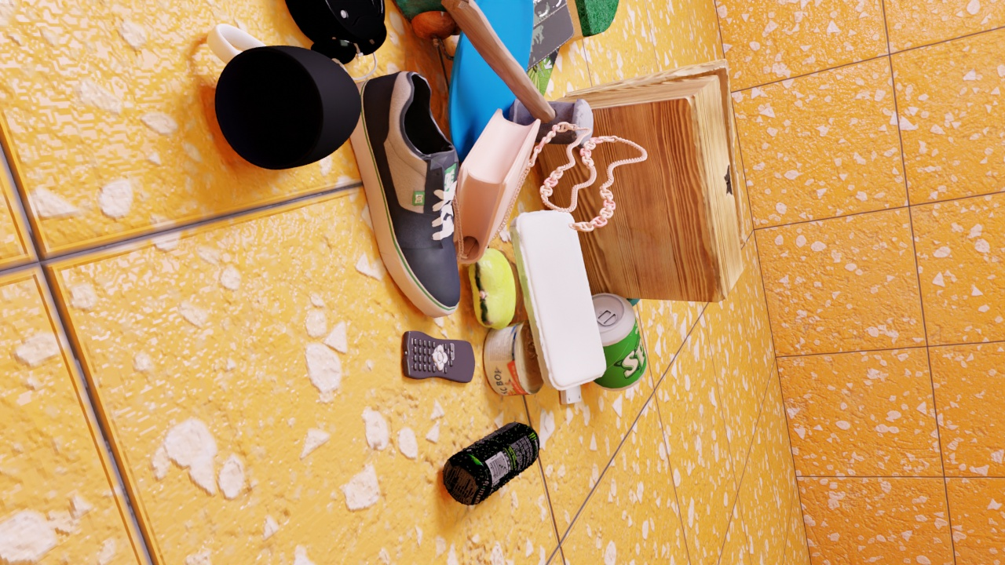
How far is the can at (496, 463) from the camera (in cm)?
74.9
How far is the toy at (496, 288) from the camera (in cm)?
81.3
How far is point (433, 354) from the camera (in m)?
0.72
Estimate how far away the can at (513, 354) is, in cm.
83.1
